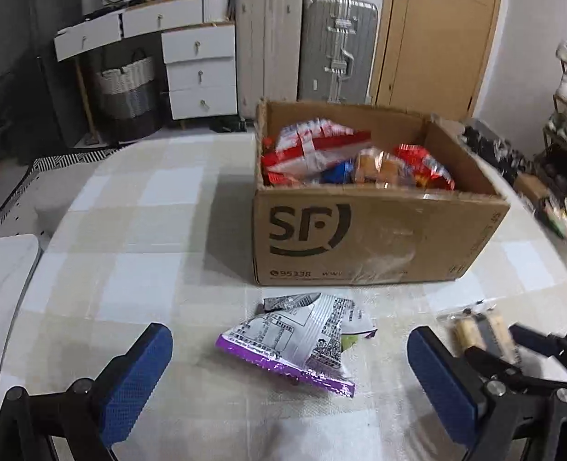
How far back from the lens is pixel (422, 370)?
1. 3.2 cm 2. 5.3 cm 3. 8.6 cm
3. 8.6 cm
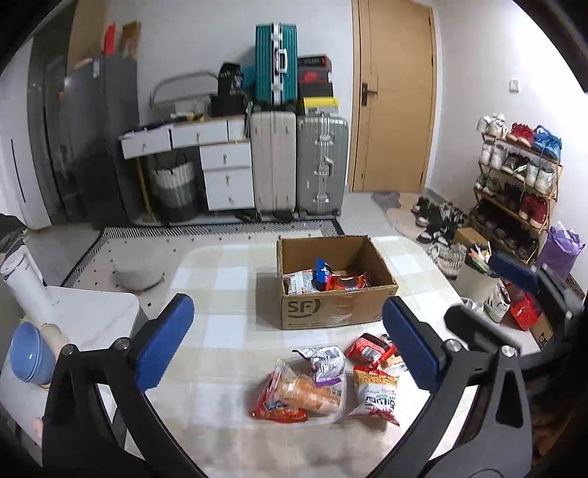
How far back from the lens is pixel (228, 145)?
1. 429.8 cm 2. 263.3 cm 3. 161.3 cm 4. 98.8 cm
3. 161.3 cm
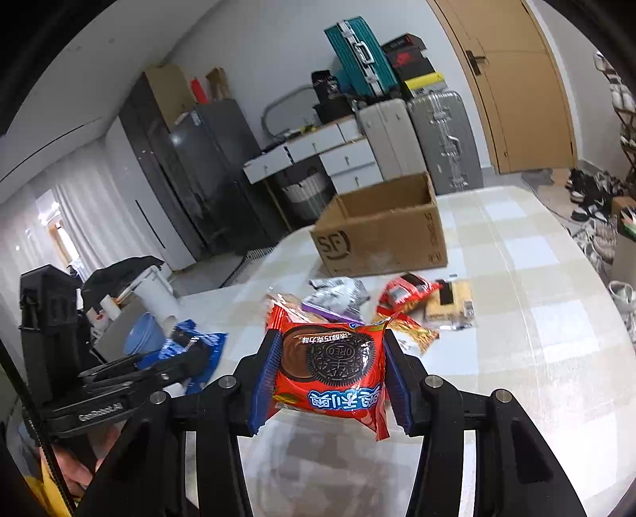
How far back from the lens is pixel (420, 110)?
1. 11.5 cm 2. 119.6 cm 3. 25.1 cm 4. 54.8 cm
2. 119.6 cm
